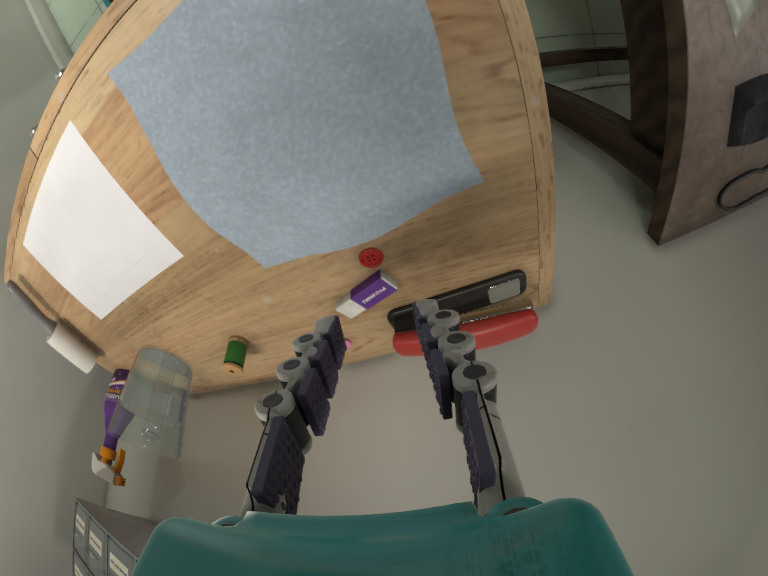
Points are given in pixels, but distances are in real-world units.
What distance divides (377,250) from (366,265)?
0.018 m

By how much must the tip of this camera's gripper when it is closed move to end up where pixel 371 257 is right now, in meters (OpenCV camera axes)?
(-0.007, -0.053, 0.096)

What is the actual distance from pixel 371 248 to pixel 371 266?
0.062ft

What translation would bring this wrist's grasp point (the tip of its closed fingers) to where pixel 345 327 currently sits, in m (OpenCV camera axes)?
(-0.039, 0.016, 0.171)

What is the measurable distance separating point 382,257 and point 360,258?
18 millimetres

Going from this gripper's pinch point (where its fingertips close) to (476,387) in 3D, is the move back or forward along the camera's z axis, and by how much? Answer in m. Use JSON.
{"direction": "back", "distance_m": 0.065}

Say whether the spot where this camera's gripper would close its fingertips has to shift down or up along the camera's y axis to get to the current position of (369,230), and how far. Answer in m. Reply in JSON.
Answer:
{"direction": "up", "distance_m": 0.072}

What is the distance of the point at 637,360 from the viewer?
0.746 ft

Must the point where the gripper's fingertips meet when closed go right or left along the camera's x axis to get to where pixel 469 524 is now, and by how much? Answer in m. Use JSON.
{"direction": "right", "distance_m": 0.016}

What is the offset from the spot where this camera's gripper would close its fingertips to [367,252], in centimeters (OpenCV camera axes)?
(-1.0, -5.6, 9.0)

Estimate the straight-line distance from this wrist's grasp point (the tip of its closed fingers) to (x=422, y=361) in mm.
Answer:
212

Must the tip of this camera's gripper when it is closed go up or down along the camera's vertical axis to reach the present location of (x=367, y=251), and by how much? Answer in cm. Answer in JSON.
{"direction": "up", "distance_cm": 5.7}

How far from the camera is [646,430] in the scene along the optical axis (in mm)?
182

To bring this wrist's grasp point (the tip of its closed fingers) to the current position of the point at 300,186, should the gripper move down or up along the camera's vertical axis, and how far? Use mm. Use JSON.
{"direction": "up", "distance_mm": 99}

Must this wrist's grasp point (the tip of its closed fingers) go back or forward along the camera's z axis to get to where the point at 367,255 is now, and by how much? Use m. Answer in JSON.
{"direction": "forward", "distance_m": 0.094}

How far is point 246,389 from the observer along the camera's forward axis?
1.394 feet

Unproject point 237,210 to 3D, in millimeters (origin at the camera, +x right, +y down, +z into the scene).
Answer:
(-111, -59, 198)

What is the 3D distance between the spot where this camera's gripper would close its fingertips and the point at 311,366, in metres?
0.039

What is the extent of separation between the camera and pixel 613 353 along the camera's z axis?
0.809ft

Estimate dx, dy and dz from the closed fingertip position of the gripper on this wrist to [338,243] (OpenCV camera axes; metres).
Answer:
(-0.033, -0.063, 0.083)
